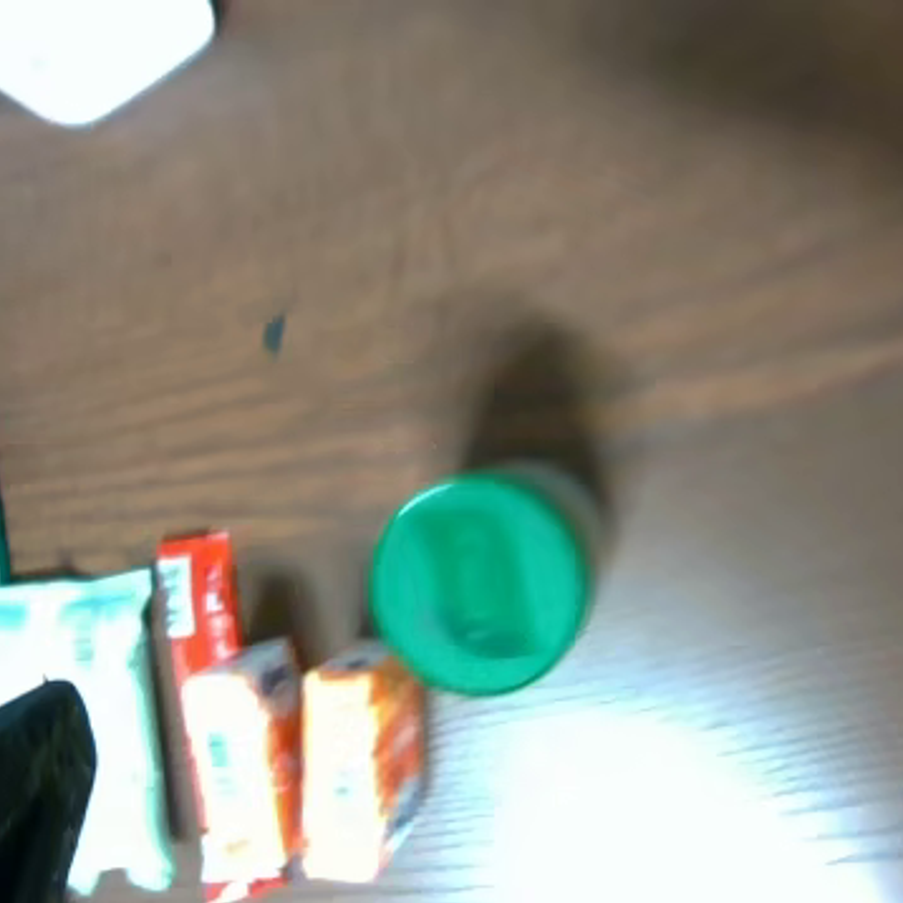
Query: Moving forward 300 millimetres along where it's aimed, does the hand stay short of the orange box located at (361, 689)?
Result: no
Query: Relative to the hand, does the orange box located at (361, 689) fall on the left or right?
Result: left
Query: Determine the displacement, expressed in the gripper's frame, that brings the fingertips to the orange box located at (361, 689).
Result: left: 44 millimetres, then down: 121 millimetres, then forward: 150 millimetres
